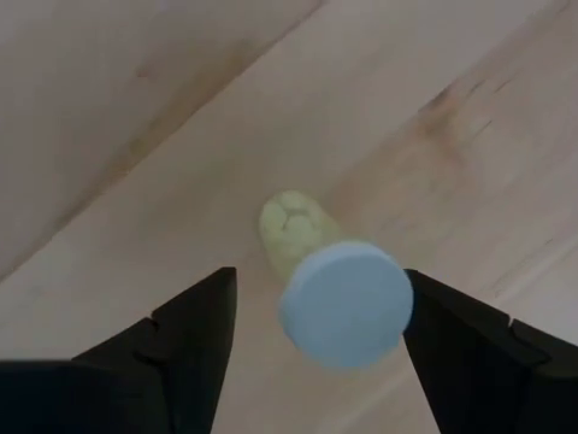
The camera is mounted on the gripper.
- camera-to-bottle located at (340, 295) distance (inches): 3.1
- 3D distance between the bottle located at (340, 295) and the spot at pixel (484, 276) (inches): 5.3
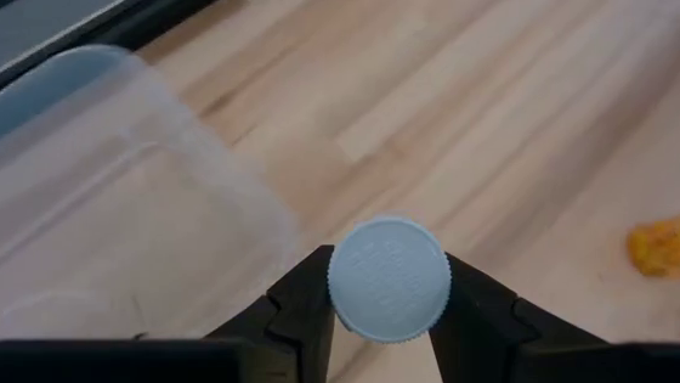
- camera-to-narrow amber medicine bottle located at (389, 280) distance (inches): 3.4
- 3D distance between the narrow amber medicine bottle located at (389, 280) and the orange bottle located at (678, 242) (inches): 9.5
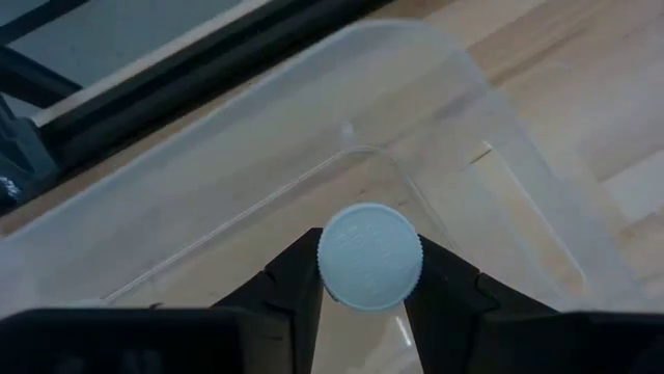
- camera-to-white-capped bottle located at (369, 257) distance (inches): 3.4
- 3D distance between the white-capped bottle located at (369, 257) and the spot at pixel (417, 256) (inches): 0.5
